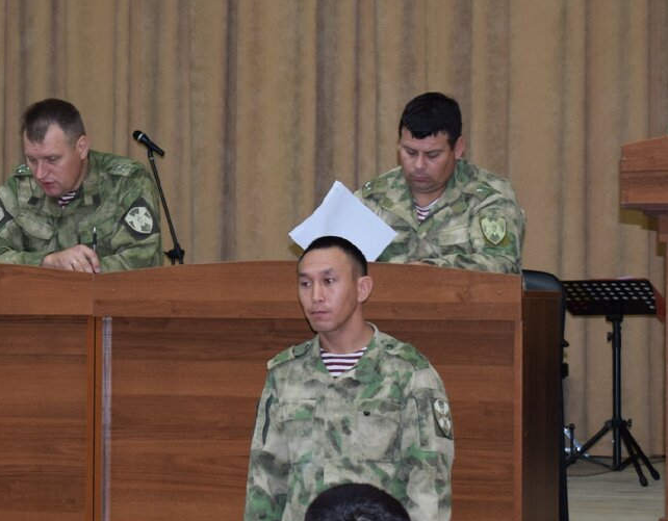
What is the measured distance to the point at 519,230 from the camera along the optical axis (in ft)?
16.1

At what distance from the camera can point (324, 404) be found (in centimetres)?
381

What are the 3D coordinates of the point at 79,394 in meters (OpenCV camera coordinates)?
(-0.71, 0.38, 4.53)

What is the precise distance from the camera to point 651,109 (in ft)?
27.0

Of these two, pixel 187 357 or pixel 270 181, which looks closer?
pixel 187 357

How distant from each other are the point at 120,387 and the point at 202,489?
1.22ft

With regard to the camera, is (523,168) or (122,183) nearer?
(122,183)

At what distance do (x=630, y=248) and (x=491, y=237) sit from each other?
11.8ft

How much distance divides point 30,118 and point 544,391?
5.89 ft

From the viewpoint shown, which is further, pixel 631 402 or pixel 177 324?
pixel 631 402

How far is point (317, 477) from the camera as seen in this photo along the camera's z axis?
3.77m

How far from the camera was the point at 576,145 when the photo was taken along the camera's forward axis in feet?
27.5

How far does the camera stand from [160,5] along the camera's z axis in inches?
353

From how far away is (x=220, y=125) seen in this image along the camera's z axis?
350 inches

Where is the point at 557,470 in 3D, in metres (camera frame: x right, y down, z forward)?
(0.63, 0.59, 4.61)

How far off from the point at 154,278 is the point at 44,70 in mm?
4927

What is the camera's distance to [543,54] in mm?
8407

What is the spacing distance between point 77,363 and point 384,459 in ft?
3.71

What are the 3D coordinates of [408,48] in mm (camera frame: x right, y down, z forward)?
(396, -1131, 8612)

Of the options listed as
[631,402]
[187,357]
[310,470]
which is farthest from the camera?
[631,402]

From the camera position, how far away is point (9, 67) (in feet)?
30.1

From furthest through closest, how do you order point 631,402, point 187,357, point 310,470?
point 631,402, point 187,357, point 310,470

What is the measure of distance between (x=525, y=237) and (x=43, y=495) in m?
4.52
